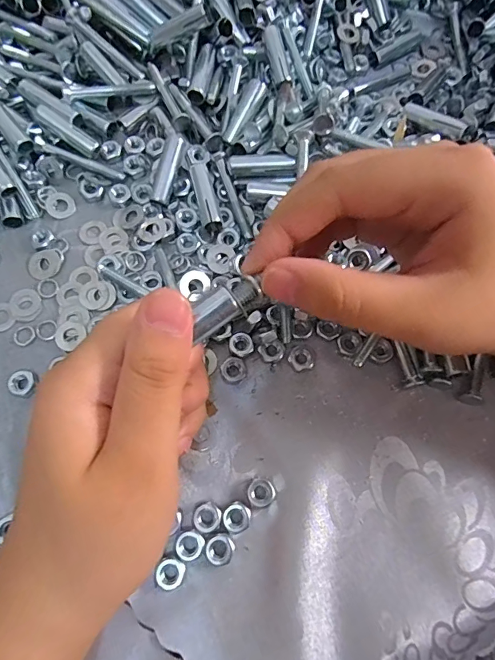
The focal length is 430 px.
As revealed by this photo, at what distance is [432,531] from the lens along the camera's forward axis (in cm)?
20.2

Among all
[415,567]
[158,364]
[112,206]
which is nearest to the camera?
[158,364]

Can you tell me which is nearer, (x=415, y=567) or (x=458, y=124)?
(x=415, y=567)

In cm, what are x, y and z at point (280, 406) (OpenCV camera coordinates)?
(1.7, 3.9, 22.2)

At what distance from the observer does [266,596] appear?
0.632ft

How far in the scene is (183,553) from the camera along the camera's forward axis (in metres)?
0.20

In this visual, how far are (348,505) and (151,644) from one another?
107 millimetres

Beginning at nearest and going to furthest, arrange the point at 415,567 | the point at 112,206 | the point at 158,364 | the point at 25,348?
1. the point at 158,364
2. the point at 415,567
3. the point at 25,348
4. the point at 112,206

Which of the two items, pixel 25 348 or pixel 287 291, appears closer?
pixel 287 291

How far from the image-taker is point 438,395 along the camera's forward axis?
22.5cm

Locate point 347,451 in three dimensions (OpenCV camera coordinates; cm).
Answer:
(5.0, 6.1, 21.5)

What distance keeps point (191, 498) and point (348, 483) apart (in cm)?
7.7

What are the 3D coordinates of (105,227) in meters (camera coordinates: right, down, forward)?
(-0.084, -0.060, 0.254)

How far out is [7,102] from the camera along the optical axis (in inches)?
10.46

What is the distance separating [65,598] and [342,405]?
0.481 feet

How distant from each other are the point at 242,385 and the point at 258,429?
0.95 inches

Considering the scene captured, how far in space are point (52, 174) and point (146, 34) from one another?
0.11 metres

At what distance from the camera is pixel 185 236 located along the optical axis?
9.73 inches

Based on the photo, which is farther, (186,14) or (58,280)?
(186,14)

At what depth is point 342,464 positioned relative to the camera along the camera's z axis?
0.698ft

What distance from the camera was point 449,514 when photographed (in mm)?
204

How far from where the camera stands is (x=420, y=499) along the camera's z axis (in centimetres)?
20.7

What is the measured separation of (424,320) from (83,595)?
135mm
